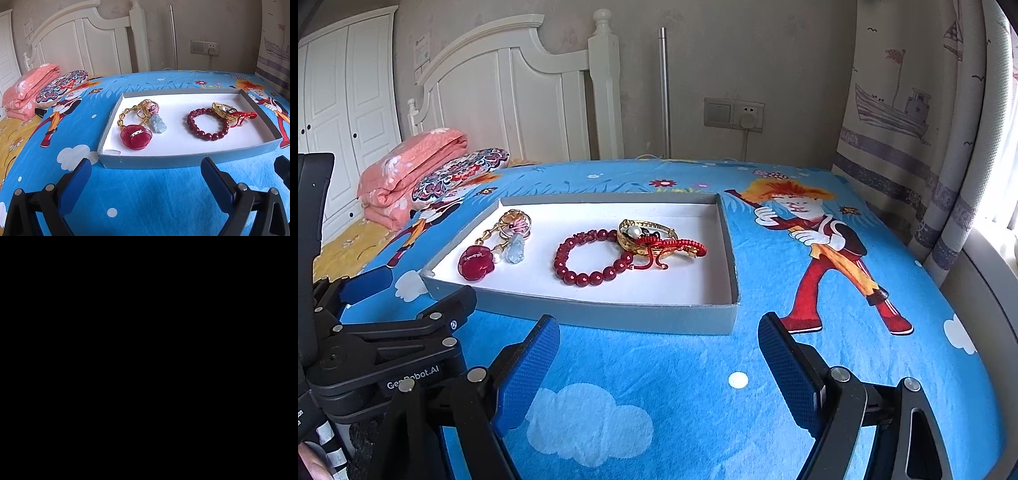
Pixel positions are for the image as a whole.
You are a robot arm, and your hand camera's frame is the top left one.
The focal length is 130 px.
Input: Can you tell how far the pale blue jade pendant at column 158, row 125 is from the camera, in inches?
Output: 8.4 inches
Input: Can you tell how far the patterned cushion at column 63, row 88 is from the camera, in inches?
Output: 22.6 inches
Input: Can you tell how far the white headboard at column 86, row 42 is from the camera, in inches?
Output: 30.6 inches
